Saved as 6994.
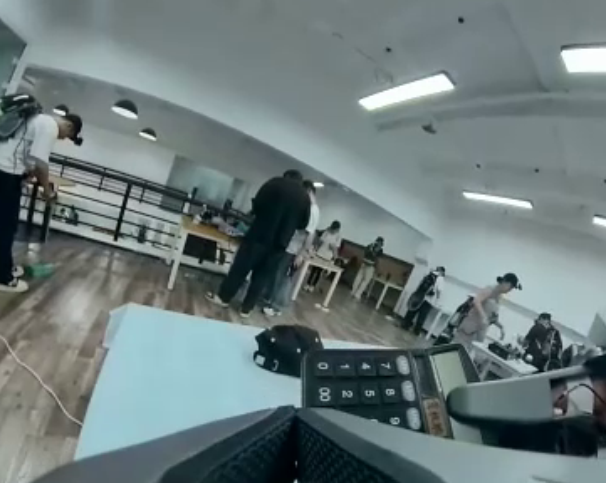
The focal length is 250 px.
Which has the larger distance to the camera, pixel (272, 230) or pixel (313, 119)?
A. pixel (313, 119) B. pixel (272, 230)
A
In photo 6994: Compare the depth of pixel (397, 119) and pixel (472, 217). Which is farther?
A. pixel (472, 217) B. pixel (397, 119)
A
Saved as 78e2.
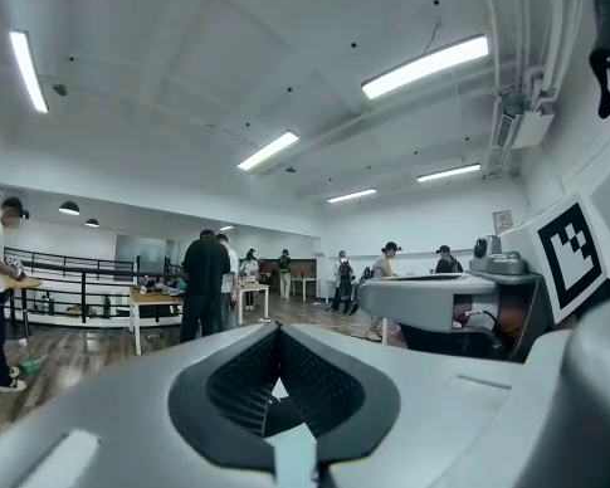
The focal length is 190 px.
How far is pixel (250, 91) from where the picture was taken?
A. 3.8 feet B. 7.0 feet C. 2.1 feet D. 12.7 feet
B
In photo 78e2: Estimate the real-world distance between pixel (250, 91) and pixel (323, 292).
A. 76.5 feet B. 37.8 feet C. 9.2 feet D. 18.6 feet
D
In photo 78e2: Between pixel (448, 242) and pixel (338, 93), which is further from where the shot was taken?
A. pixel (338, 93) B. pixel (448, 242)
B
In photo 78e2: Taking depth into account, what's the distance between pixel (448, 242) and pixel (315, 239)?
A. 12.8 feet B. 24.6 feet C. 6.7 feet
A
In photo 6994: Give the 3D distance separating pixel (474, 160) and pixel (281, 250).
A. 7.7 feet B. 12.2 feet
B
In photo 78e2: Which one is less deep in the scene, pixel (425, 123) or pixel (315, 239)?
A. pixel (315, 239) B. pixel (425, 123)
B
